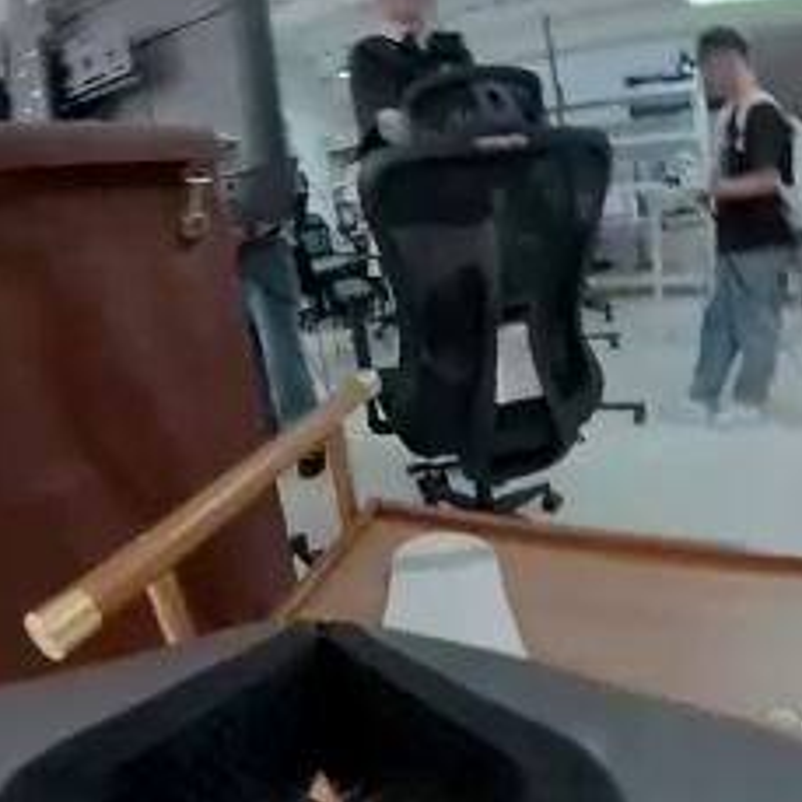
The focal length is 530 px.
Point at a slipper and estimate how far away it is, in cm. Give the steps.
Pixel: (450, 593)
Opposite edges: (390, 573), (510, 600)
Span in pixels = sqrt((510 - 390)^2 + (600 - 573)^2) = 123 px
Actual span: about 10.2 cm
Distance = focal length * actual span / span in pixels = 530 * 10.2 / 123 = 44.0 cm
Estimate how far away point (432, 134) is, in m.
0.922
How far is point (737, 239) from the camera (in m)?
1.668
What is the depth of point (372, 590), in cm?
43.3
